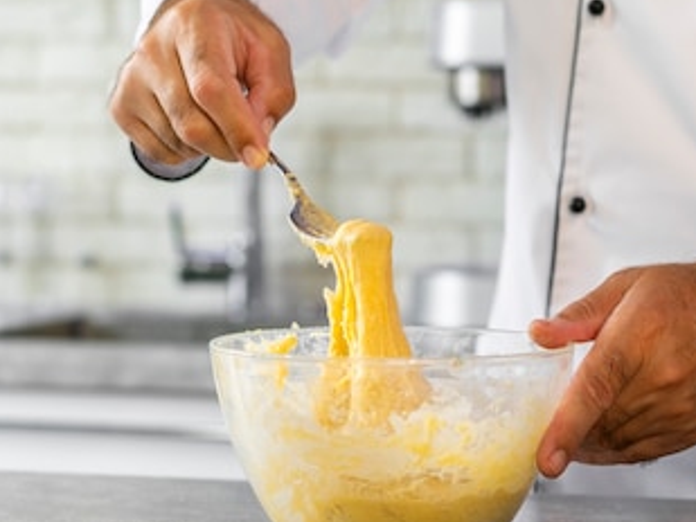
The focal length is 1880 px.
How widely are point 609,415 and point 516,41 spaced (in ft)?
2.16

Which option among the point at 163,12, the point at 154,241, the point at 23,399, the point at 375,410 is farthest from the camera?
the point at 154,241

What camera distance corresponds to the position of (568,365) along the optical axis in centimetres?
126

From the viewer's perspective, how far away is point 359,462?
119cm

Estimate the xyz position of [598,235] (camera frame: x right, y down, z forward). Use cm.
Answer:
(24, -2, 176)

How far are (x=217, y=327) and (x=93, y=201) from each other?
349 mm

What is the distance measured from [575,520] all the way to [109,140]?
82.0 inches

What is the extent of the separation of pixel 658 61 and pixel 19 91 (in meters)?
1.85

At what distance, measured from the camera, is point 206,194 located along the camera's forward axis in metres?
3.26

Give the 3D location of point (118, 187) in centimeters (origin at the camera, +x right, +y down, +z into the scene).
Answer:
(-40, -13, 333)

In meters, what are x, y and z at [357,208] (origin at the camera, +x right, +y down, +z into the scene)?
(0.02, -0.09, 3.20)

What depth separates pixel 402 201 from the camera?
125 inches

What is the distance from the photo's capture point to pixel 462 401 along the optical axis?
1196 millimetres

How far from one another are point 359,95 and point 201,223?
1.16ft

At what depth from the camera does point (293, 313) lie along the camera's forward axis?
320cm

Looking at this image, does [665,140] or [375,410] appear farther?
[665,140]

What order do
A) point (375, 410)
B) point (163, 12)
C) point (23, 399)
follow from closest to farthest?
1. point (375, 410)
2. point (163, 12)
3. point (23, 399)

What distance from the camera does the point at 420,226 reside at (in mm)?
3168

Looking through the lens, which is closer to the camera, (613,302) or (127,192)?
(613,302)

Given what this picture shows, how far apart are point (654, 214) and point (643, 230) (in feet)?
0.06

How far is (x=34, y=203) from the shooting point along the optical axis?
3.34 meters

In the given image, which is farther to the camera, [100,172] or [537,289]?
[100,172]

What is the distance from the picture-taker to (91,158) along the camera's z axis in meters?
3.34
